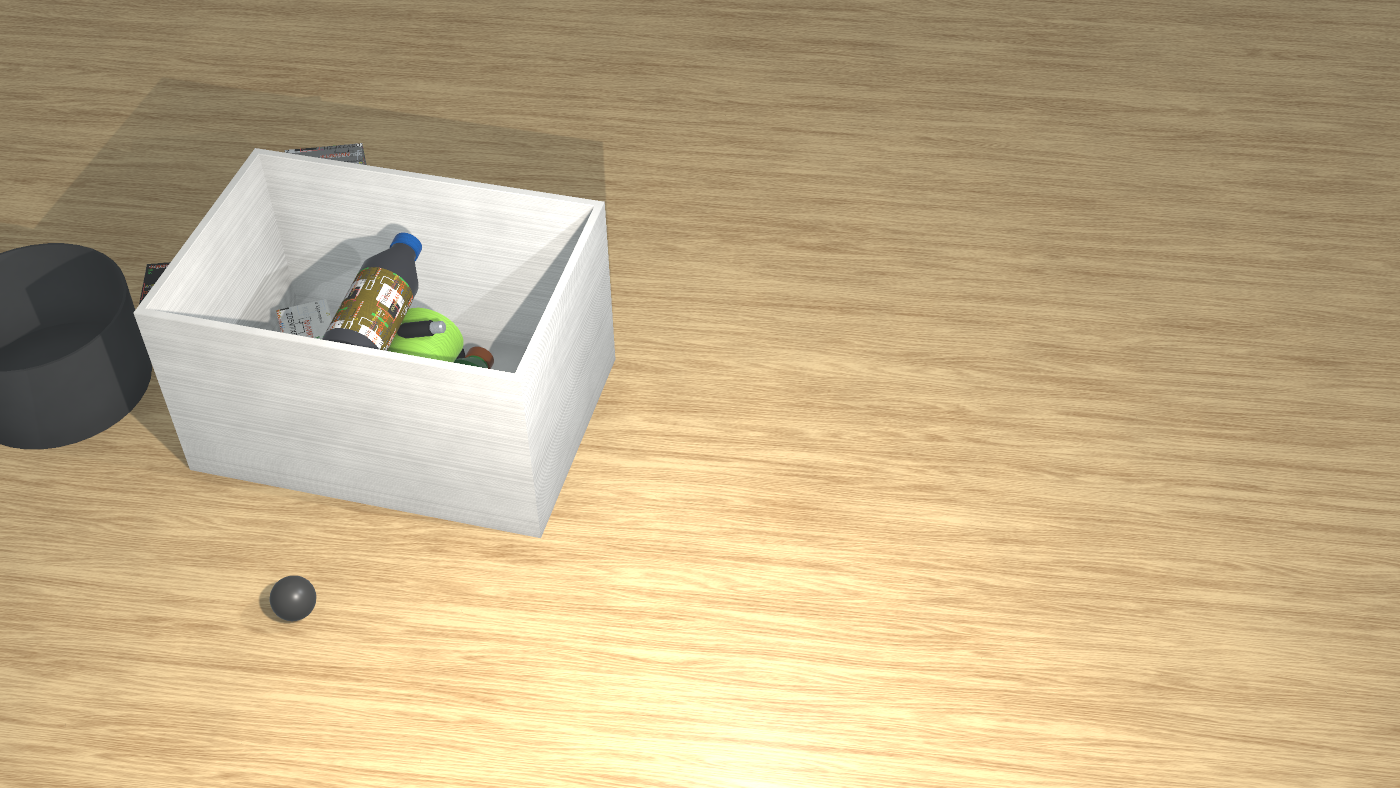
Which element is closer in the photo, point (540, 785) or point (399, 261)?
point (540, 785)

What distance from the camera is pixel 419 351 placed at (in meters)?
1.570

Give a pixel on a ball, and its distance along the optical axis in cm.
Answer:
(293, 598), 147.6 cm

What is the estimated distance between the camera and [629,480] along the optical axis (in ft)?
5.327

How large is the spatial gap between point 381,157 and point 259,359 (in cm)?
58.6

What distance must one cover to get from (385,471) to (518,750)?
12.61 inches

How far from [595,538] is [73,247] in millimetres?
662

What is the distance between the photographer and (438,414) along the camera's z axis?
147.6 centimetres

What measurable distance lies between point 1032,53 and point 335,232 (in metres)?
0.994

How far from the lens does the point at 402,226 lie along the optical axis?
1675 millimetres

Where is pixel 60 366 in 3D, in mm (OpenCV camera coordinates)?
(-641, -28, 1595)

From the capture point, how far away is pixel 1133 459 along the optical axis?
1.636m

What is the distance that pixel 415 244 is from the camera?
5.272 feet

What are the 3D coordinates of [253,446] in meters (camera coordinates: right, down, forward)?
(-0.444, 0.052, 1.584)

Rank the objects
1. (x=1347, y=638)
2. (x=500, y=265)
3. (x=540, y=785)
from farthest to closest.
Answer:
(x=500, y=265) → (x=1347, y=638) → (x=540, y=785)

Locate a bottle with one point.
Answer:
[378,297]

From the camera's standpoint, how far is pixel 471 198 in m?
1.622

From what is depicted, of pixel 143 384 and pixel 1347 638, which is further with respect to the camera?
pixel 143 384

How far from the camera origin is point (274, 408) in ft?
5.026
